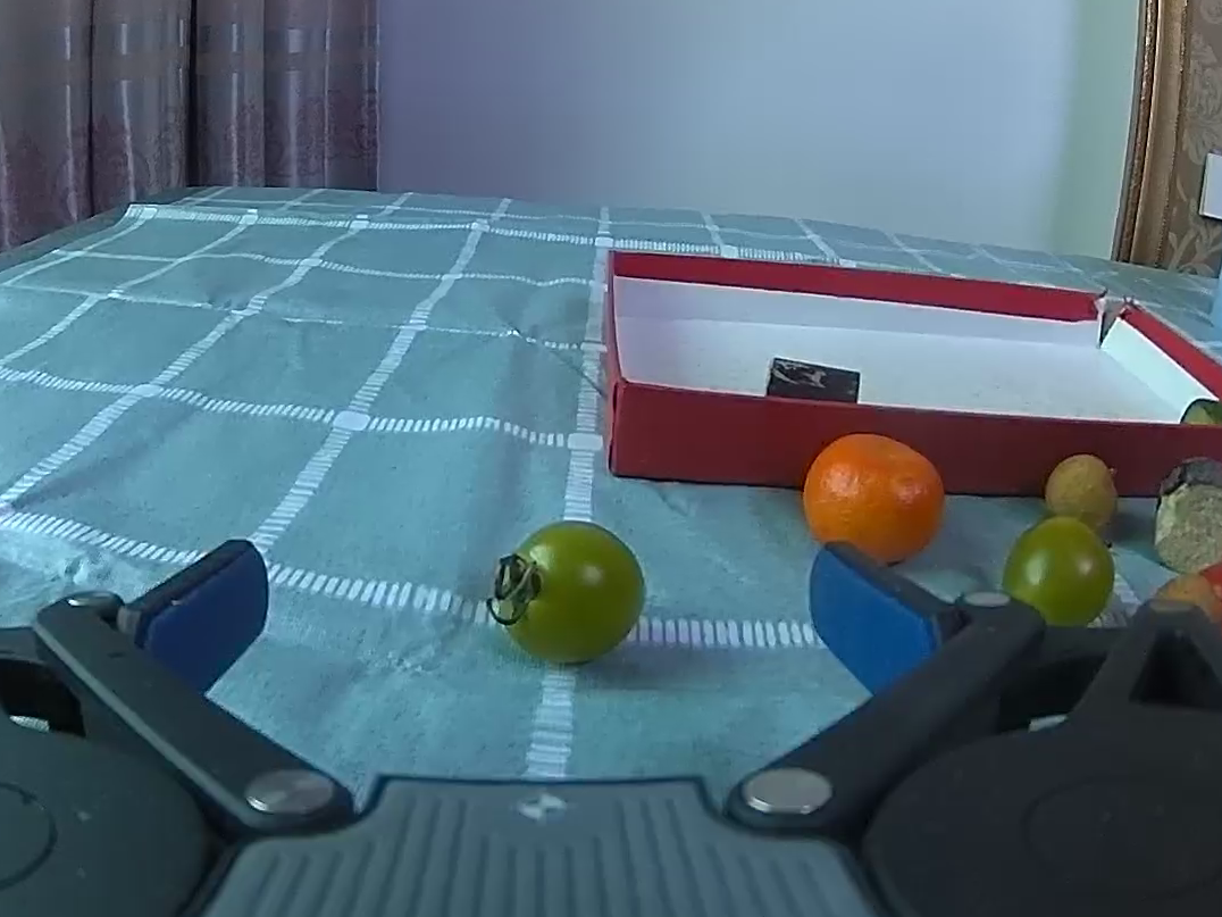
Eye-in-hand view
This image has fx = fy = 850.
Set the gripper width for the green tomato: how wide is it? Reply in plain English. 0.034 m or so.
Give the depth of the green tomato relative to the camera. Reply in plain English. It's about 0.184 m away.
